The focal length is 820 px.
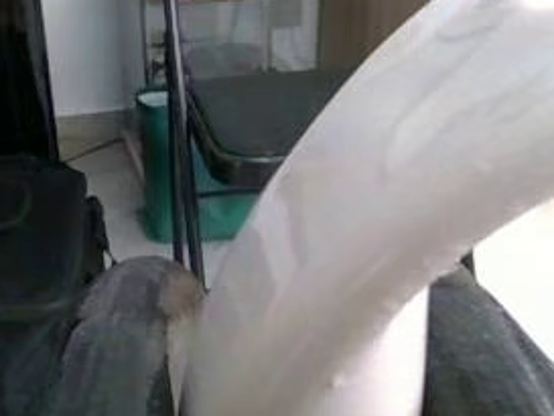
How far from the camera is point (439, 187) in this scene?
3.50 inches

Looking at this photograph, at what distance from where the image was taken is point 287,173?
7.6 centimetres

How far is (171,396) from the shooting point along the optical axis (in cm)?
7.4

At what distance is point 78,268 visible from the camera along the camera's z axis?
105.6 cm
